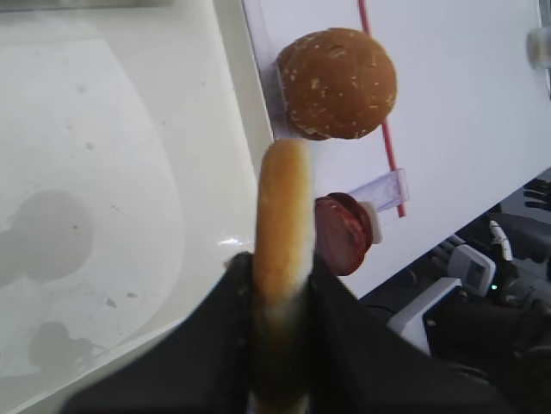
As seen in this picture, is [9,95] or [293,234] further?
[9,95]

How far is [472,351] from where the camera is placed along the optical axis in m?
0.428

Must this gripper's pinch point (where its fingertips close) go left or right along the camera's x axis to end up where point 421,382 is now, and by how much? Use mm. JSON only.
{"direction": "right", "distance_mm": 19}

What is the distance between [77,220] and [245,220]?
12.8cm

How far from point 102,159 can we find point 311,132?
16.0 cm

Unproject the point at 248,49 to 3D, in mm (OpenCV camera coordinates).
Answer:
(-22, -106, 328)

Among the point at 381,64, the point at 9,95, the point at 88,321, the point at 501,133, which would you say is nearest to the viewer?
the point at 9,95

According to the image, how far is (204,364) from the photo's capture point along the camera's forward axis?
0.065 metres

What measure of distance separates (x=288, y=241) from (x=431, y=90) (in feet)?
1.628

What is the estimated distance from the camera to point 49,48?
0.261m

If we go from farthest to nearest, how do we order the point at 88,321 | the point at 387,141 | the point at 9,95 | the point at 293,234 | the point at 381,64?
the point at 387,141
the point at 381,64
the point at 88,321
the point at 9,95
the point at 293,234

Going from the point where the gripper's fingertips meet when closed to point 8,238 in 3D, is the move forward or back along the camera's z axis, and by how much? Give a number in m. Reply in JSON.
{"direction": "forward", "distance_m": 0.122}

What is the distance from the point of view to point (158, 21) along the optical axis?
30.7cm

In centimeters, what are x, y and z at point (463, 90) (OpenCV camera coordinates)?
(25.8, -13.3, 58.7)

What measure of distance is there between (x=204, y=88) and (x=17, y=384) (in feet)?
0.744

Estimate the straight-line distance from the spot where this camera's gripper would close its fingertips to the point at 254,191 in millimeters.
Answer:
235

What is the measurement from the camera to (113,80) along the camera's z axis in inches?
11.18

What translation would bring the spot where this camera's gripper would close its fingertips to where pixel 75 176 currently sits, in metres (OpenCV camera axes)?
(-0.128, -0.034, 0.146)

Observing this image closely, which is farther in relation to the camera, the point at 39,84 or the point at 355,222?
the point at 355,222

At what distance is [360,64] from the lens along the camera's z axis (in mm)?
310

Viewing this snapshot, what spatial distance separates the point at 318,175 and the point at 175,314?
182mm

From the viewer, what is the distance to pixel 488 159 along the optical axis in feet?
2.066

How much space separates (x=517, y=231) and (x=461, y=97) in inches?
25.11

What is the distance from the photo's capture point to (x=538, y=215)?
3.798 ft

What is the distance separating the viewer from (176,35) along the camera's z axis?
1.031 ft

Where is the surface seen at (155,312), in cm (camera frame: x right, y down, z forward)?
(-8.5, 8.8, 29.6)

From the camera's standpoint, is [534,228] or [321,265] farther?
[534,228]
